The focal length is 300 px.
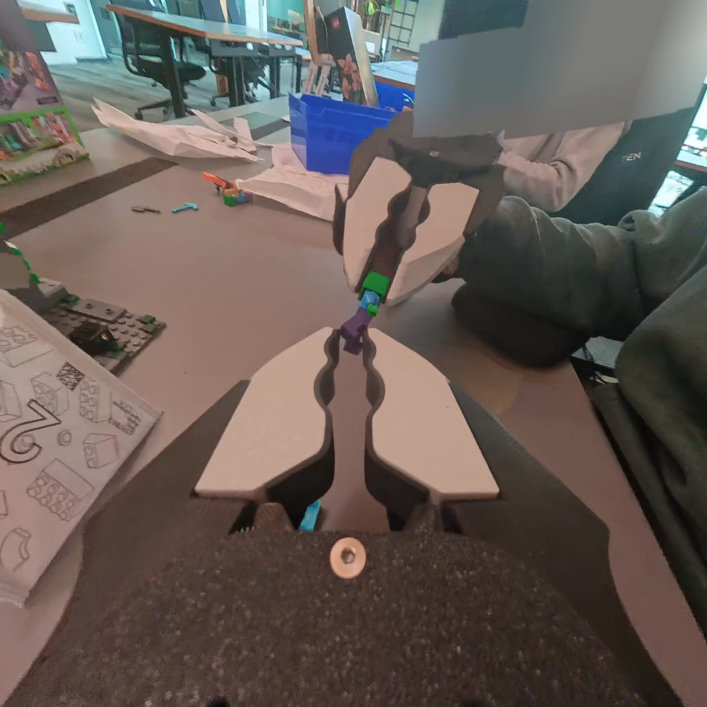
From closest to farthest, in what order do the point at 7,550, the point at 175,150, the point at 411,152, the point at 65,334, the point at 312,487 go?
1. the point at 312,487
2. the point at 7,550
3. the point at 411,152
4. the point at 65,334
5. the point at 175,150

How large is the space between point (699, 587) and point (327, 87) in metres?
1.35

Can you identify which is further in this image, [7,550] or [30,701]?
[7,550]

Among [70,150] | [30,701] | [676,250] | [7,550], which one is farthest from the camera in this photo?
[70,150]

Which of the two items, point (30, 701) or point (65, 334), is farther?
point (65, 334)

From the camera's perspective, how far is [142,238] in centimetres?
32.4

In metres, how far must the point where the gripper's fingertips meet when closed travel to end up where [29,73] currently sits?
0.55

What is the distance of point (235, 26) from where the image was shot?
319.5 cm

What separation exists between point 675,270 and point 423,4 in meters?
7.07

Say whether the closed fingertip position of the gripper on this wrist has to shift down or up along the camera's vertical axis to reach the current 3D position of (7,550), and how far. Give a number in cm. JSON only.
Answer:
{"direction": "down", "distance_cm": 8.9}

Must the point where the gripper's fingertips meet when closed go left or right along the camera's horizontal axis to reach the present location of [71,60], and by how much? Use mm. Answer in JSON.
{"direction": "left", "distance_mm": 3763}

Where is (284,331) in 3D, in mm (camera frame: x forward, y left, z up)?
(264, 61, 20)

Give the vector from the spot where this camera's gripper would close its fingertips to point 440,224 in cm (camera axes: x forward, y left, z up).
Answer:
(1.6, -4.8, 6.0)

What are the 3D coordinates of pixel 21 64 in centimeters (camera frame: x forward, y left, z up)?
(34.6, 38.7, 33.7)

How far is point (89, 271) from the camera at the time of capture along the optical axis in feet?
0.89

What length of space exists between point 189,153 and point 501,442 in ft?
2.08

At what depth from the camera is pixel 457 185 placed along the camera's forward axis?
0.17m

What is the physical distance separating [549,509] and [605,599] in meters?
0.01

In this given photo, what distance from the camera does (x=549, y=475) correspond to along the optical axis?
2.65 inches

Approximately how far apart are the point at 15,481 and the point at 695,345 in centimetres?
37.2

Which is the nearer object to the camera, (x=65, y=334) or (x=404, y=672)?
(x=404, y=672)

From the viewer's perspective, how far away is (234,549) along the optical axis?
4.9cm

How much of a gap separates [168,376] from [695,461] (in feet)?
1.12

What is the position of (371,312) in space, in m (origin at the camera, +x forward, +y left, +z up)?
(0.134, -0.008, 0.018)

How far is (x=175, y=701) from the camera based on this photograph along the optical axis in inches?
1.41

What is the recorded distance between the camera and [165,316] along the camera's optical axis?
25.1 centimetres

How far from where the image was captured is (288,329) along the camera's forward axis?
26.7 cm
